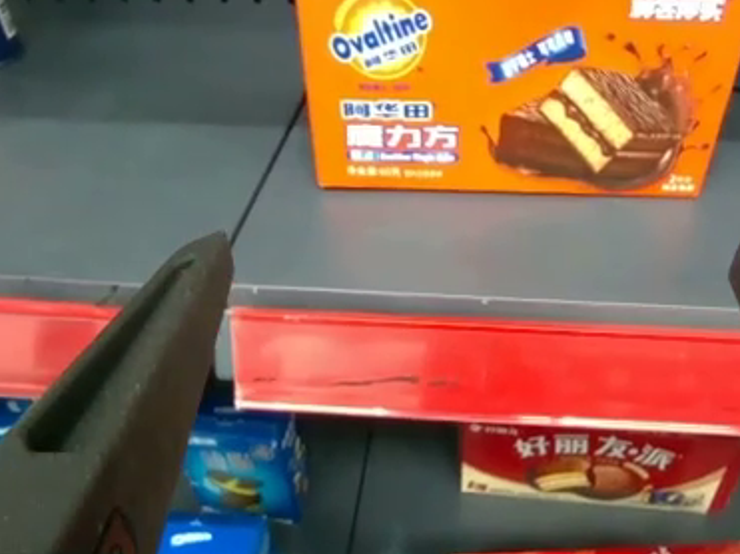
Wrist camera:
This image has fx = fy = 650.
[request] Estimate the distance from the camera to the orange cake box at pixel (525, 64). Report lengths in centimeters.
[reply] Approx. 27 cm
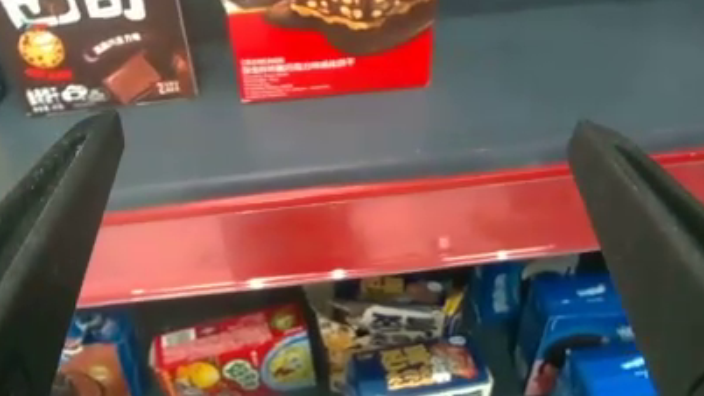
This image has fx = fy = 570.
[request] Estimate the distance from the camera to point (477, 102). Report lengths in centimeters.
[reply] Approx. 29 cm
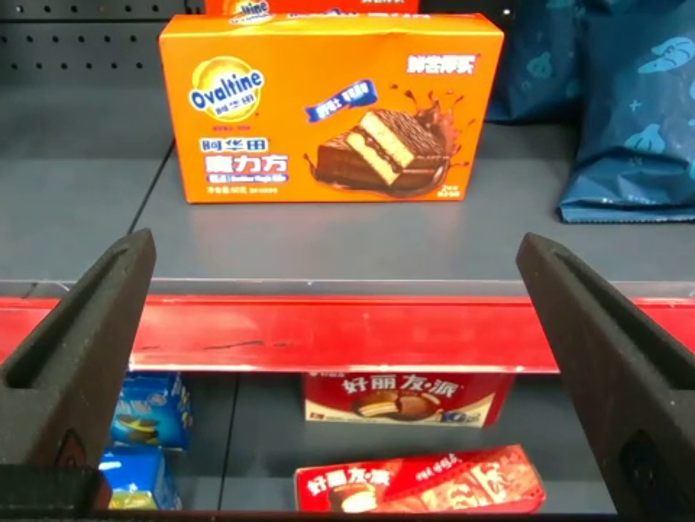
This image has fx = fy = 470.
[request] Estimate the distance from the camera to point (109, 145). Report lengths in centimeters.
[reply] Approx. 36 cm
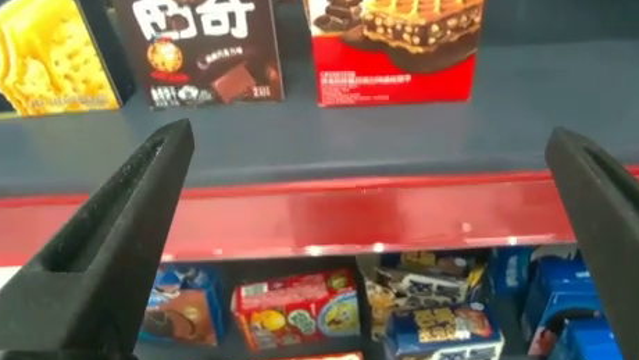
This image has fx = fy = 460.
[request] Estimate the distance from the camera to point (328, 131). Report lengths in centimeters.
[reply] Approx. 27 cm
